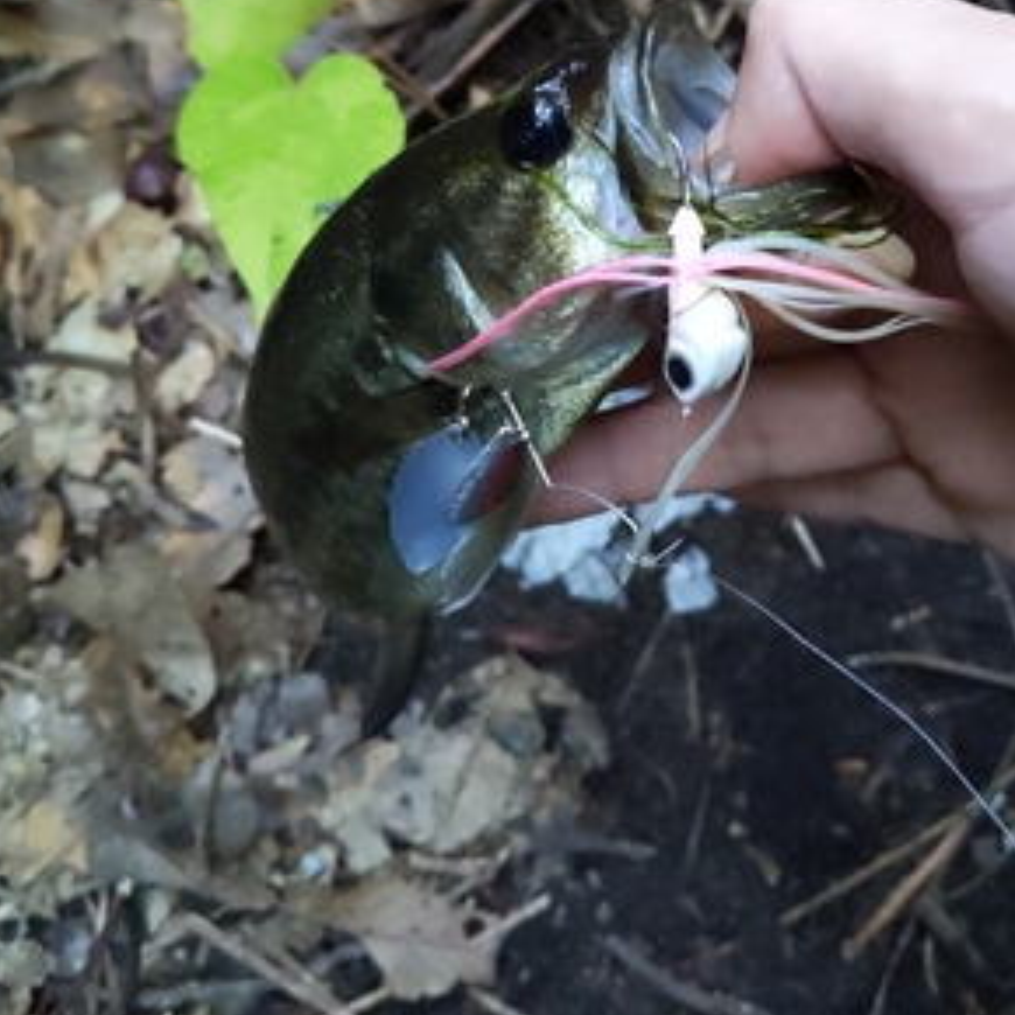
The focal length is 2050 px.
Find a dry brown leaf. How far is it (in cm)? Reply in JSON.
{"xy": [463, 768], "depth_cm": 47.8}
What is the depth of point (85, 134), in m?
0.551
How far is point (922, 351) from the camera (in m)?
0.383
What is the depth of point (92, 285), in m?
0.539
